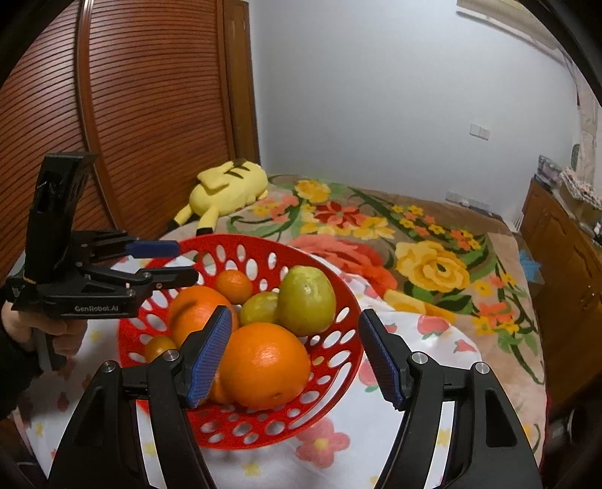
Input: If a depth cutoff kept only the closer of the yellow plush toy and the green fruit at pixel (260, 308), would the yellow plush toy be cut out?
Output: yes
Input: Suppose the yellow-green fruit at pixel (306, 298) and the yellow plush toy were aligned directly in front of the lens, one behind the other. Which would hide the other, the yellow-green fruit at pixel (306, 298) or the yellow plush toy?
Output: the yellow-green fruit
